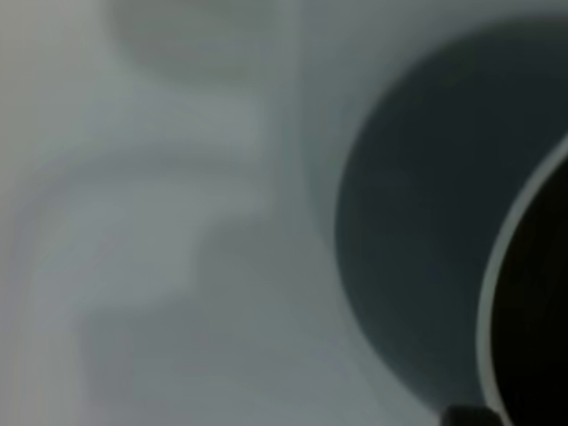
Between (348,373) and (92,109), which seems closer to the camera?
(92,109)

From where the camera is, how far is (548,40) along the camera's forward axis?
250mm

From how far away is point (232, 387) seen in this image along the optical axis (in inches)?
9.95

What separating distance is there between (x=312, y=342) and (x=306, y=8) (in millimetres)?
90

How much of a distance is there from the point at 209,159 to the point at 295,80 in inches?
1.19

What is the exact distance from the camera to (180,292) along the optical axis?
245mm

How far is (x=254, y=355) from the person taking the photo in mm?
252

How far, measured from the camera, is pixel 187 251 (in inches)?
9.56

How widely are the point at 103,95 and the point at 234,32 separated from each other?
0.036 m

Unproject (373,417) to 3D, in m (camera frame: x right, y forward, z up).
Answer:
(0.025, 0.263, -0.058)

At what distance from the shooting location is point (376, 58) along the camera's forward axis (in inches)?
9.55

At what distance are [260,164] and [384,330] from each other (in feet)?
0.192

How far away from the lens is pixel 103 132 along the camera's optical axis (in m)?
0.233

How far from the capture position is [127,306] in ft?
0.796

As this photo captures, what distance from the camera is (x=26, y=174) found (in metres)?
0.231

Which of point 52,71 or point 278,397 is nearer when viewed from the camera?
point 52,71

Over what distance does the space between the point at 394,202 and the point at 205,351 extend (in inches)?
2.55

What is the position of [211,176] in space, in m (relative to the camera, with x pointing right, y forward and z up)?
(-0.019, 0.240, 0.009)

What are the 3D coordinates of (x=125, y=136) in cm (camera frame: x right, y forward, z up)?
(-3.9, 23.4, 1.9)

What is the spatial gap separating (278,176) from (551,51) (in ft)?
0.268
